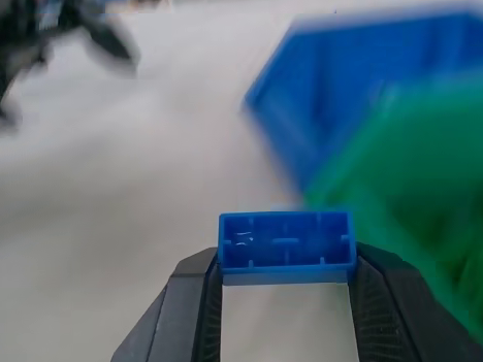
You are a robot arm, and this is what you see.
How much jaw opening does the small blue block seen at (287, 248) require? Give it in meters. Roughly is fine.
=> Roughly 0.02 meters.
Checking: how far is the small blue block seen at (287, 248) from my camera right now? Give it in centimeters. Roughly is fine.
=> Roughly 10 centimeters.
